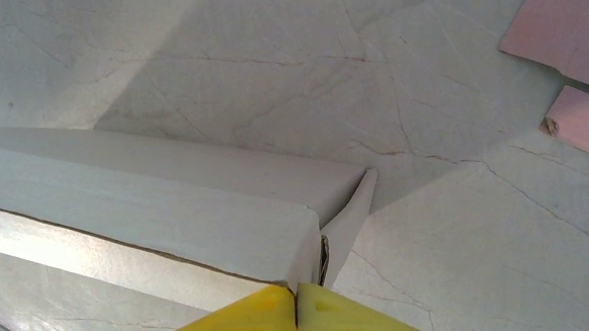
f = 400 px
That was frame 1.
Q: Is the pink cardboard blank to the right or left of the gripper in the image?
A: right
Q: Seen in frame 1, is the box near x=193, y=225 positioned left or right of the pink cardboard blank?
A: left
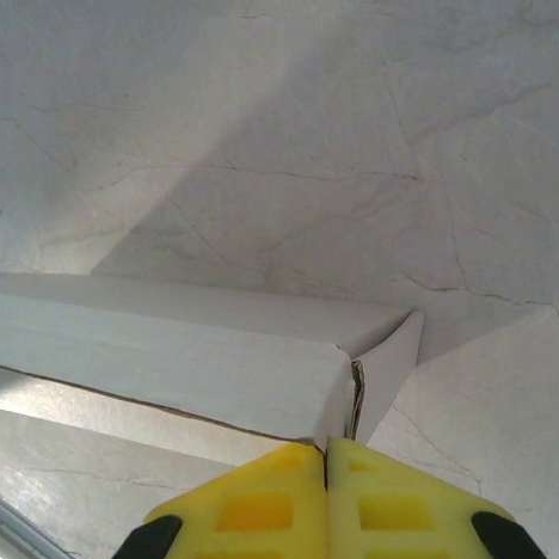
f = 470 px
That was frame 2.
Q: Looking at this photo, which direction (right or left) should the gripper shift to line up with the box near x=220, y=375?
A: left
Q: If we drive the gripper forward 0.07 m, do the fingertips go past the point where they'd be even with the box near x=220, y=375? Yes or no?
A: yes
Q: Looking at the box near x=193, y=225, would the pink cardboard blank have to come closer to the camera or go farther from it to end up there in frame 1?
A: closer
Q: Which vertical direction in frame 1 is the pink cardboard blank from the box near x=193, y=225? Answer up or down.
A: up
